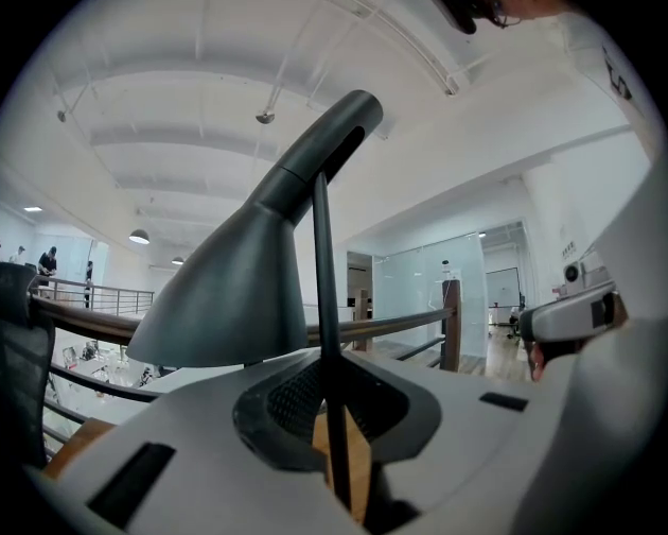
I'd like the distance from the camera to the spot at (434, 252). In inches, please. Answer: 131 in
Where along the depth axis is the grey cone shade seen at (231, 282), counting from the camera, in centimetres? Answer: 9 cm
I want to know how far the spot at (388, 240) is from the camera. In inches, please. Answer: 144 in
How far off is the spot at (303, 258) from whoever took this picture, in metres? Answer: 4.78 m
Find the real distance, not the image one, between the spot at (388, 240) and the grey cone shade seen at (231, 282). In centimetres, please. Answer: 388 cm
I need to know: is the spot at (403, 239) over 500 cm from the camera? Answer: nope
